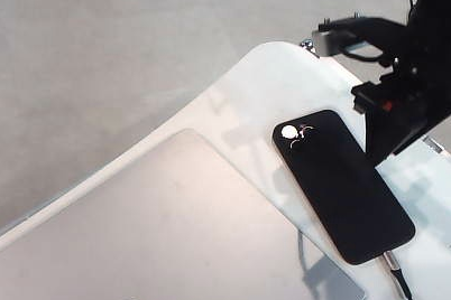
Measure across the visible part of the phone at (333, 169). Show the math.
True size ≈ 16.1 cm
Edge pixels: (301, 118), (384, 251)
Size in pixels = sqrt((384 - 301)^2 + (251 - 118)^2) = 157 px
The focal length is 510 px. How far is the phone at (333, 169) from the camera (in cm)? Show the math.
Distance = focal length * true size / size in pixels = 510 * 16.1 / 157 = 52.3 cm
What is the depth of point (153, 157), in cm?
47.2
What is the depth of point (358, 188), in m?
0.502
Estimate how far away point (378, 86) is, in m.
0.409
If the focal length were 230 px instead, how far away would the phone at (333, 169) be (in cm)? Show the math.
Distance = focal length * true size / size in pixels = 230 * 16.1 / 157 = 23.6 cm
